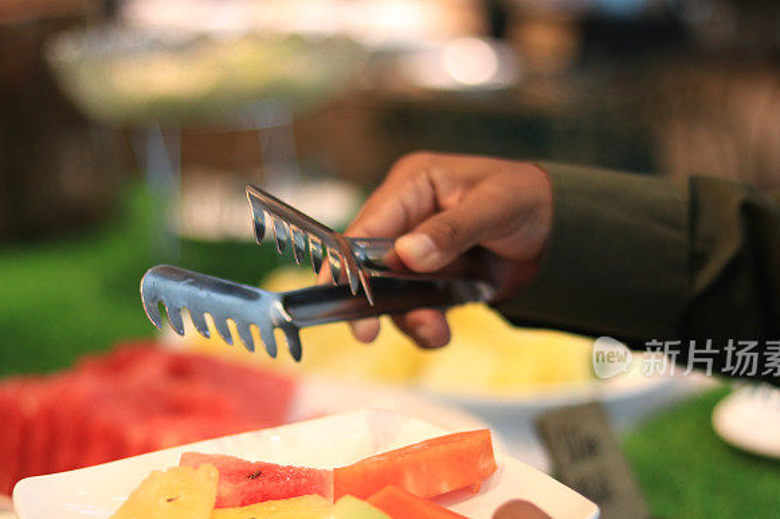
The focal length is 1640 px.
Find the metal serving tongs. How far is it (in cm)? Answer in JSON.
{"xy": [302, 302], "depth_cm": 77.4}
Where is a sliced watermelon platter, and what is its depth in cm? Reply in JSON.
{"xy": [106, 412], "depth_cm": 102.9}
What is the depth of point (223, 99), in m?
1.52
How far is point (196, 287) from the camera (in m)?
0.74
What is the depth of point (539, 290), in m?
0.90
